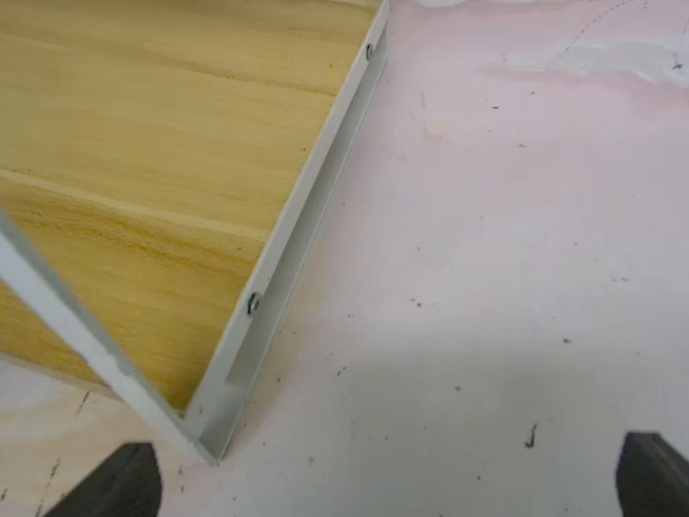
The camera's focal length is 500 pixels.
- what depth is the surface at (x=127, y=488) at
- 9.5 cm
- Q: distance between the surface at (x=509, y=141) and the surface at (x=127, y=488)?
- 20.4 cm
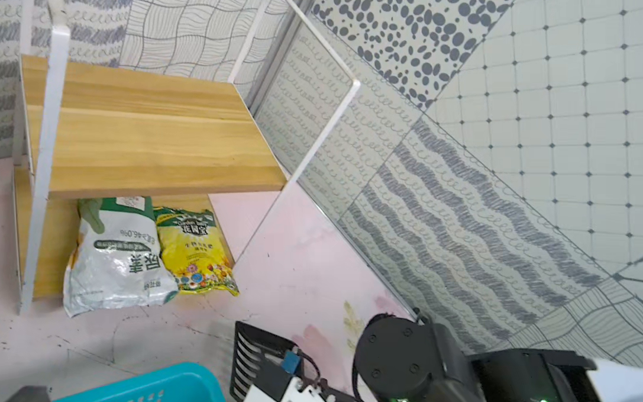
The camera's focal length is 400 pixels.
- what depth is the surface at (x=382, y=106) at
- 82.3 cm
- Q: distance between the surface at (x=349, y=265) and the surface at (x=103, y=362)?
- 47.8 cm
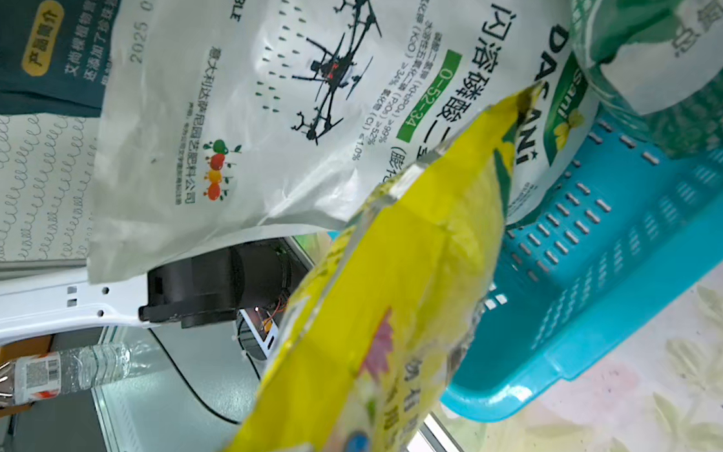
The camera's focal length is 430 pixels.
- what depth is the surface at (x=654, y=402) at
- 28.4 cm
- Q: distance between the surface at (x=41, y=80) and the surface at (x=590, y=92)?
- 27.4 cm
